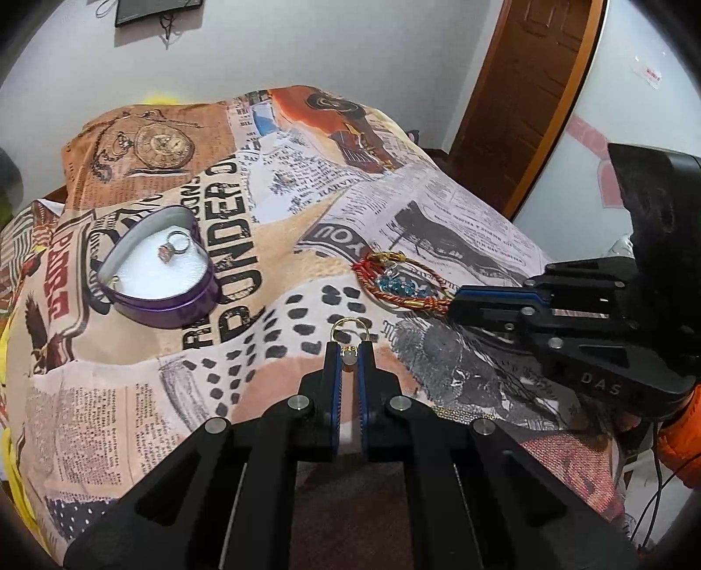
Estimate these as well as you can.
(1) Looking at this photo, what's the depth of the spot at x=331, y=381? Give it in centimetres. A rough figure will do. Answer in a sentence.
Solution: I'd say 9 centimetres.
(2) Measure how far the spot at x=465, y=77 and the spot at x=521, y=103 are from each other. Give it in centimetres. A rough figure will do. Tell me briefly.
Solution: Estimated: 52 centimetres.
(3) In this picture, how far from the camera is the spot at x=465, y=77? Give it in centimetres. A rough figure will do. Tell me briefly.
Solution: 150 centimetres, roughly.
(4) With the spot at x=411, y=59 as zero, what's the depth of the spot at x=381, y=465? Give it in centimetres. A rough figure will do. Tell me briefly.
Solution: Looks like -115 centimetres.
